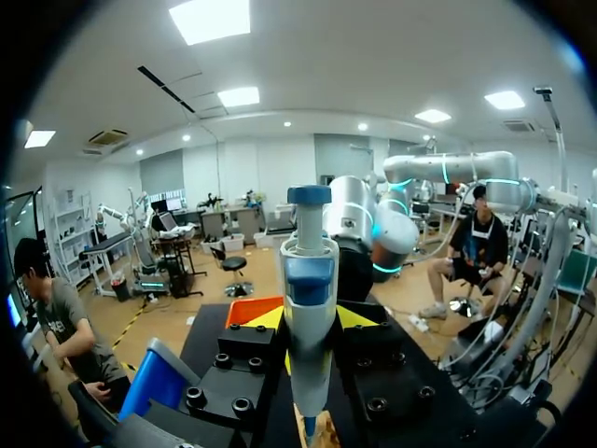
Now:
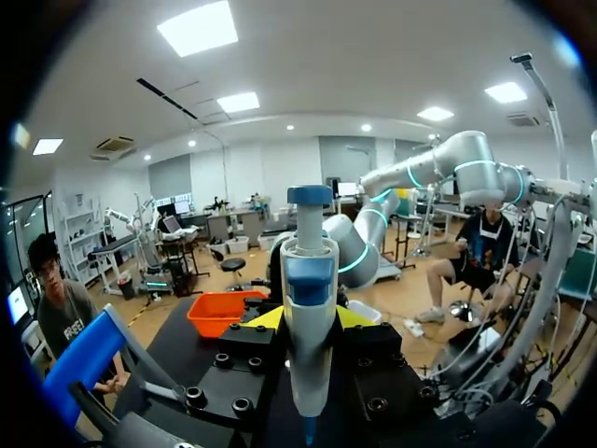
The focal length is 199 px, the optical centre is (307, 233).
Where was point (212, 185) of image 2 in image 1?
[204, 181]
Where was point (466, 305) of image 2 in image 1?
[466, 301]
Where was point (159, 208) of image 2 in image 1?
[152, 205]
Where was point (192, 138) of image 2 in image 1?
[187, 133]
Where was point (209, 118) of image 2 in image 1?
[207, 112]
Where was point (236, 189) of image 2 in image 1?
[229, 186]
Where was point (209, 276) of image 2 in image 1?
[206, 275]
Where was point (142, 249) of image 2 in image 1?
[136, 248]
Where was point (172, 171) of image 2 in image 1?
[163, 166]
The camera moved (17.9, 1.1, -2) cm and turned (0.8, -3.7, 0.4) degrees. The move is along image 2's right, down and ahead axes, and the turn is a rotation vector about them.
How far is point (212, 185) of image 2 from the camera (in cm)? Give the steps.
Same point in image 1: (204, 181)
Lens distortion: too large to triangulate
Estimated depth ≈ 493.9 cm
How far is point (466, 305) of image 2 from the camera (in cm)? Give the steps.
Same point in image 1: (466, 301)
Lens distortion: too large to triangulate
Estimated depth ≈ 138.8 cm
